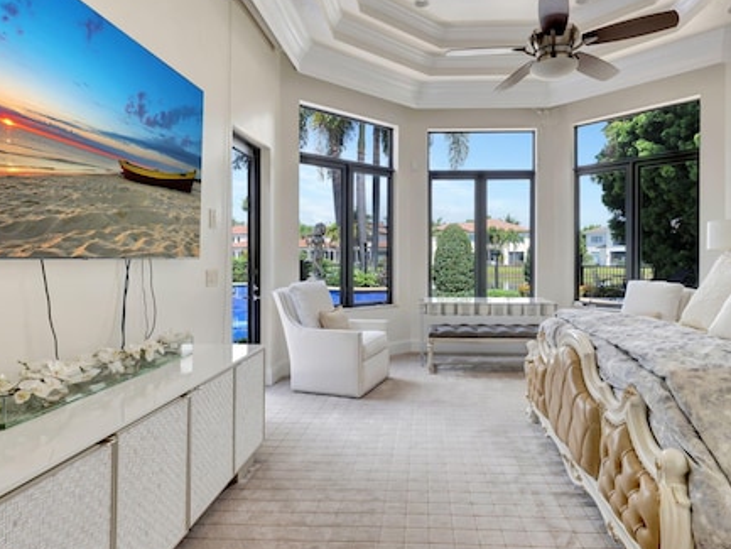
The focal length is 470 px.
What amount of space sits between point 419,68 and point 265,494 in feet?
15.1

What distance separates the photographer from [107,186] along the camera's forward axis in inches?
85.7

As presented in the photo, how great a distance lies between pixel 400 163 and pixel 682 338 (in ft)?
14.7

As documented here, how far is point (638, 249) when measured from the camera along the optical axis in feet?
16.8

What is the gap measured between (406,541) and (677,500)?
1.16m

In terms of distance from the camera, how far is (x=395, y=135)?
5.96 meters

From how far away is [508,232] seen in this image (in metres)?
6.15

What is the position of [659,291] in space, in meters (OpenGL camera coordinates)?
(2.82, -0.16, -4.25)

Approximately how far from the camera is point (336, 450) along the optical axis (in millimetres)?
3058

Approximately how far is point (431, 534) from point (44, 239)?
198 centimetres

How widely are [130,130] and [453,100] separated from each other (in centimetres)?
438

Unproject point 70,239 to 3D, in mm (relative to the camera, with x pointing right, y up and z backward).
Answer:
(-1165, 146, -1995)

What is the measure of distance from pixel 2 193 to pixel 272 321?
3.10 metres

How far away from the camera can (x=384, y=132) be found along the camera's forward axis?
5.97 meters

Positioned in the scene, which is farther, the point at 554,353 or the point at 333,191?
the point at 333,191

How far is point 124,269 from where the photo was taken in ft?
7.89

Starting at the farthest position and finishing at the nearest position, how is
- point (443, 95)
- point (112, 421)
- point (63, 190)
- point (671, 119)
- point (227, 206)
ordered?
point (443, 95)
point (671, 119)
point (227, 206)
point (63, 190)
point (112, 421)

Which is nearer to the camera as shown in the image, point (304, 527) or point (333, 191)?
point (304, 527)

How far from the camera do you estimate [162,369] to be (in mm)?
2294

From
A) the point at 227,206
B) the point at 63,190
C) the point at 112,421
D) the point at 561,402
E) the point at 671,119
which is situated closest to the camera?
the point at 112,421

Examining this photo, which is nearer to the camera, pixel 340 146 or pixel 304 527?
pixel 304 527

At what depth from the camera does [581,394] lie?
2.13 m

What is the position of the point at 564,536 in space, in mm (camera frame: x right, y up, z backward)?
(889, -1156, -2049)
